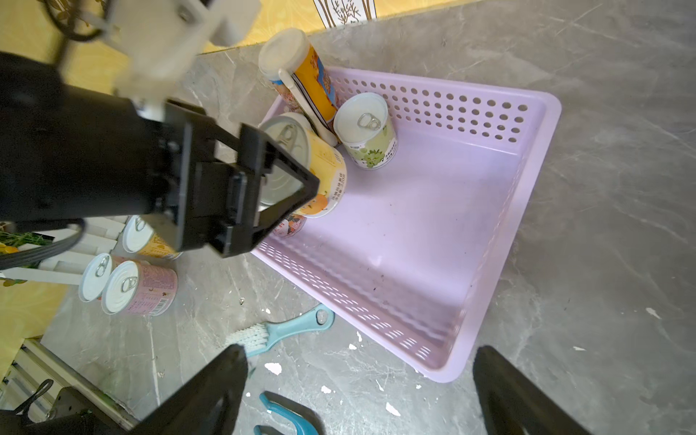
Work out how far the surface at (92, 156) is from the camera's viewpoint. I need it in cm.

10.2 centimeters.

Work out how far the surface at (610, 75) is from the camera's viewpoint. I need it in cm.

29.2 centimeters.

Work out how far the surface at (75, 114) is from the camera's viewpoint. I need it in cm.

9.9 centimeters.

